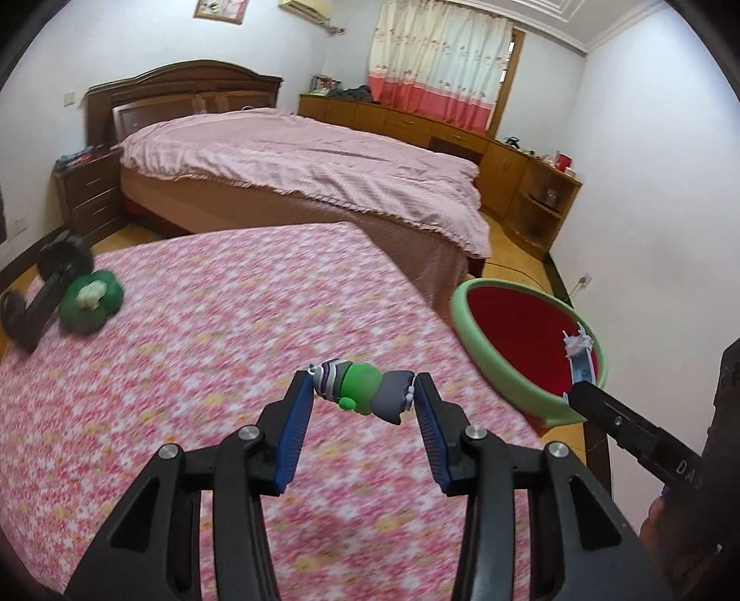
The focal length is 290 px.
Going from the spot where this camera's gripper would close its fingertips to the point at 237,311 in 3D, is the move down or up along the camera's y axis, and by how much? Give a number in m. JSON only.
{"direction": "up", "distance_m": 0.029}

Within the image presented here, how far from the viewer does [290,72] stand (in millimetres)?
2346

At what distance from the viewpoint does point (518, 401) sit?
24.4 cm

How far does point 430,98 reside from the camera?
2601mm

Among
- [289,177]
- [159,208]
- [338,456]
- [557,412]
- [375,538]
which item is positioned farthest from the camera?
[159,208]

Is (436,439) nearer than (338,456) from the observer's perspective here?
Yes

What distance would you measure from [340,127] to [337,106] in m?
1.031

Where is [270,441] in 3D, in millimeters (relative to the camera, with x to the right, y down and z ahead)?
(-28, 40, 74)

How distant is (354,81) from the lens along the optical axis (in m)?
2.734

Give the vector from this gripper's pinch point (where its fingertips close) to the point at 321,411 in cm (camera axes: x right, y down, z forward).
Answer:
(-3.5, 4.7, 7.8)

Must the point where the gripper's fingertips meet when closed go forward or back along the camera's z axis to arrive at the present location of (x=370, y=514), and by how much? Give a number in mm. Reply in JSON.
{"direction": "forward", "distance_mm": 22}

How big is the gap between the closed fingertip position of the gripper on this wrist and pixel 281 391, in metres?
0.112

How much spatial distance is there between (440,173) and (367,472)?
131.7cm

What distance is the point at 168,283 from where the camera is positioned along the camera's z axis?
27.2cm

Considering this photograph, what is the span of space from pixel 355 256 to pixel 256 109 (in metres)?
2.451

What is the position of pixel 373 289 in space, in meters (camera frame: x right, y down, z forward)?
(0.008, -0.019, 0.339)

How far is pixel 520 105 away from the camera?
7.400 ft

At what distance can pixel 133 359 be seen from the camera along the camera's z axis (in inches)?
7.51

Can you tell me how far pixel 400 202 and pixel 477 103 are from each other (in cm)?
281.8

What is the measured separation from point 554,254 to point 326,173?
78.19 inches

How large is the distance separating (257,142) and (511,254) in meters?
2.010

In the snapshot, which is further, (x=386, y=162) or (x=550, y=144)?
(x=550, y=144)

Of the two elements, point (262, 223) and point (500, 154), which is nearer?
point (262, 223)

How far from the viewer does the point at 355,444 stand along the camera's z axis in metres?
0.193

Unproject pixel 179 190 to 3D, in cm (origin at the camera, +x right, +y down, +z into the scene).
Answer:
(-81.9, -50.7, 97.5)

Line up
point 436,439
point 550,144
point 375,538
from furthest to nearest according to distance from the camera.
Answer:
point 550,144 > point 375,538 > point 436,439

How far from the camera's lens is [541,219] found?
2.140 m
